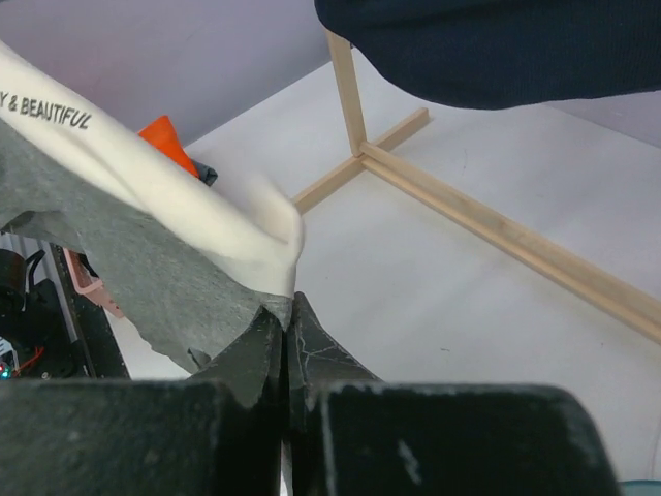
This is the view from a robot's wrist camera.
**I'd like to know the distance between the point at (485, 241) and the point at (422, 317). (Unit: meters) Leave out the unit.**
0.130

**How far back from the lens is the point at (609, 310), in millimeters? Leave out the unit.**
467

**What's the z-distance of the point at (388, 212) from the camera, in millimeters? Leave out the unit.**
620

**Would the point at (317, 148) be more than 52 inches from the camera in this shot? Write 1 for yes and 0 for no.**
0

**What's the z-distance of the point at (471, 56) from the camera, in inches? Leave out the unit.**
11.0

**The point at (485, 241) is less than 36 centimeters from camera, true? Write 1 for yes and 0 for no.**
0

